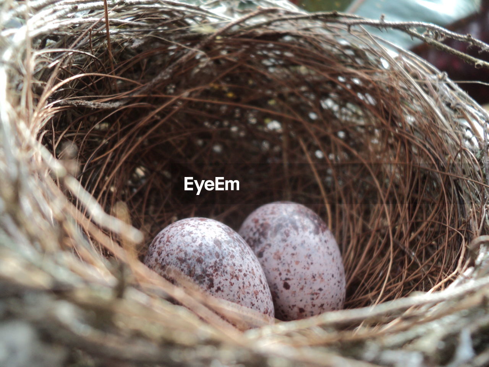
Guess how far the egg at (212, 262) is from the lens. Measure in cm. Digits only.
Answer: 8.2
